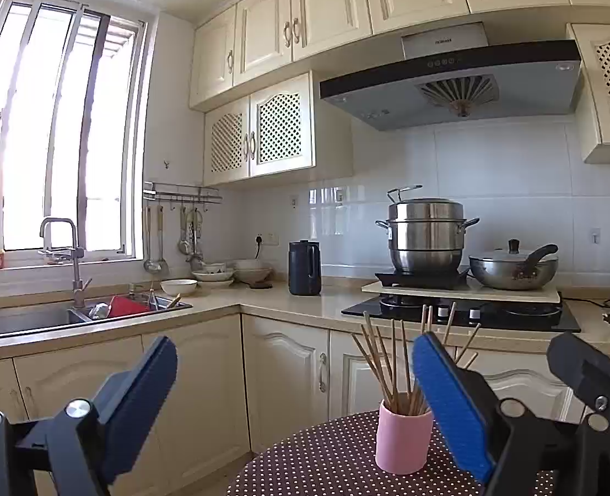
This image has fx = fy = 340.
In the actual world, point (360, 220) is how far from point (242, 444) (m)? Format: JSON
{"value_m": 1.18}

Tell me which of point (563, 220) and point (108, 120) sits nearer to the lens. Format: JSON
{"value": "point (563, 220)"}

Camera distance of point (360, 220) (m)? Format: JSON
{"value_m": 1.64}

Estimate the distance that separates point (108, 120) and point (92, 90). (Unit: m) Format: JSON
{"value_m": 0.19}

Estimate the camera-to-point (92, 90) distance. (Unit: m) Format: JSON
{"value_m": 1.32}

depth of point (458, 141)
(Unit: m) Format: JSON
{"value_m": 1.31}

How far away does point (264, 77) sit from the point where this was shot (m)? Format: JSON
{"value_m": 1.41}

